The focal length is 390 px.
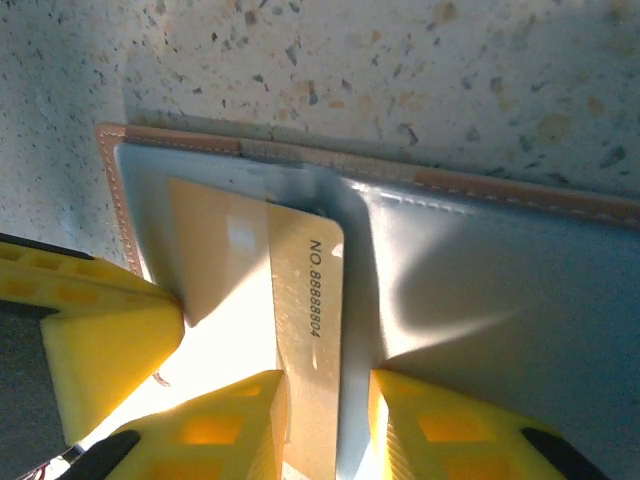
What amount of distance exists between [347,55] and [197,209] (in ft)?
0.180

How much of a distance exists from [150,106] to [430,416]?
10.5 centimetres

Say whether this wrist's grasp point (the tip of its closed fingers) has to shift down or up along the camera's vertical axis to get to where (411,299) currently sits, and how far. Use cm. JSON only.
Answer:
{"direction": "up", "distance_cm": 2.3}

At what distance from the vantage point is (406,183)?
7.4 centimetres

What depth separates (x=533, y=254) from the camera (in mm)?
65

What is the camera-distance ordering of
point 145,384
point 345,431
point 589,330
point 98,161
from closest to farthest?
point 589,330 < point 345,431 < point 98,161 < point 145,384

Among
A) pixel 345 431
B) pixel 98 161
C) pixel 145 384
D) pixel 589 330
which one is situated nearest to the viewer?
pixel 589 330

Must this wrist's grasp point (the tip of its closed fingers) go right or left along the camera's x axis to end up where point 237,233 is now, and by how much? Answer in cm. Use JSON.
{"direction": "left", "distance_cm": 2.2}

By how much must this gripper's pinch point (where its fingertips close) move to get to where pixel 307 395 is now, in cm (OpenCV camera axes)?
(-0.5, 0.7, 1.4)

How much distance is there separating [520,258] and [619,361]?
0.90 inches

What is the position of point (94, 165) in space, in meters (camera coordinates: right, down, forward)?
(-0.081, -0.028, 0.139)

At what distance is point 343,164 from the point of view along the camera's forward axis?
8.1 centimetres

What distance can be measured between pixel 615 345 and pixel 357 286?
0.047m

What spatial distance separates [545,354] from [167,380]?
139 millimetres

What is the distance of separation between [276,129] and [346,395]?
0.222 ft

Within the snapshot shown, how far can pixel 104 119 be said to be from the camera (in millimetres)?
124

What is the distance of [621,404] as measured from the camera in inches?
2.59

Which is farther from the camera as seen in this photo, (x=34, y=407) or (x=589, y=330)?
(x=34, y=407)

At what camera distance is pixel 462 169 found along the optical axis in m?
0.068

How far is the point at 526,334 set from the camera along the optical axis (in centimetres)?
7.0

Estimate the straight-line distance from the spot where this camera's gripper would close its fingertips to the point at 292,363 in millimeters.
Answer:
16

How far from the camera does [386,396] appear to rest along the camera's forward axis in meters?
0.075

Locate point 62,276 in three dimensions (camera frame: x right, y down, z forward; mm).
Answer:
(-71, 9, 107)

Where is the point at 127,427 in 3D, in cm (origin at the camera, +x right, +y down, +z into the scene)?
(-3.3, 3.1, 6.5)

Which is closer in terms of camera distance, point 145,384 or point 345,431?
point 345,431

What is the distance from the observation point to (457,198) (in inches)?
2.71
